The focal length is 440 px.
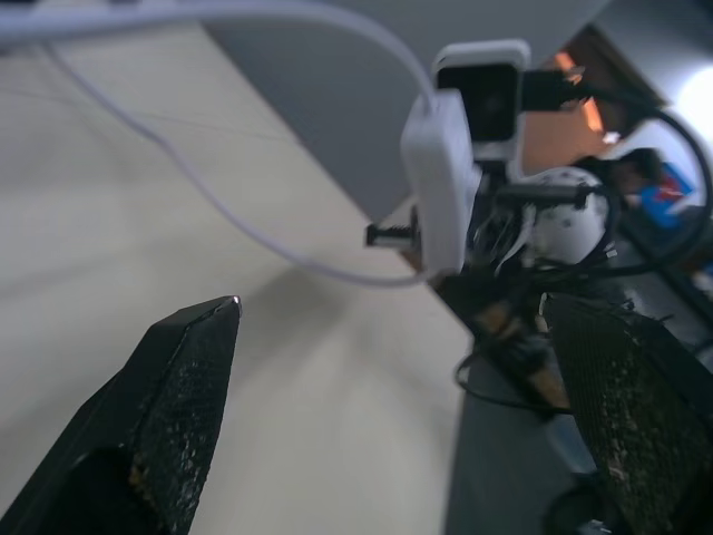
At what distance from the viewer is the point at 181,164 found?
34.7 cm

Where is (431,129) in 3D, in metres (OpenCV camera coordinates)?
(0.019, -0.036, 0.113)

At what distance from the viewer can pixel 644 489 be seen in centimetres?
6.6

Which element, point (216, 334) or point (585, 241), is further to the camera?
point (585, 241)

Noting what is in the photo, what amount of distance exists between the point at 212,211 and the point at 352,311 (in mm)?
151

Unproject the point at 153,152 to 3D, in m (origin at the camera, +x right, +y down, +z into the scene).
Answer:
(-0.154, -0.089, 0.330)

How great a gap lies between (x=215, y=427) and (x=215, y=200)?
29.2cm

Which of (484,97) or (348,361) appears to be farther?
(348,361)

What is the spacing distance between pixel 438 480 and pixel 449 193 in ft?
0.92

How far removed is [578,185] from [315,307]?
221 millimetres

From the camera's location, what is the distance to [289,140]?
0.57 m

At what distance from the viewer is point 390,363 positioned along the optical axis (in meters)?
0.40

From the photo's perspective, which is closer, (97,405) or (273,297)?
(97,405)

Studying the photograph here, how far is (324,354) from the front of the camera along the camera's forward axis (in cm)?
33.0

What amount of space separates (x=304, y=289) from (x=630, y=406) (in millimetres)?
311

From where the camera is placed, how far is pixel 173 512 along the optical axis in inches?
2.53

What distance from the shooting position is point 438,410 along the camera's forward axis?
40.5 cm

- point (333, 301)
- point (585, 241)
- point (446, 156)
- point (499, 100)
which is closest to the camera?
point (446, 156)

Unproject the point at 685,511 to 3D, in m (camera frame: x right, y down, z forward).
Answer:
(0.047, 0.035, 0.063)

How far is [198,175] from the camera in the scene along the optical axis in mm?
358

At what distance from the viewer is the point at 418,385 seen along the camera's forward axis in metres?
0.41

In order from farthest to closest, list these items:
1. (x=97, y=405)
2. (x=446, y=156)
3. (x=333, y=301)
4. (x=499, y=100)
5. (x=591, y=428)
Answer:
(x=333, y=301)
(x=499, y=100)
(x=446, y=156)
(x=591, y=428)
(x=97, y=405)
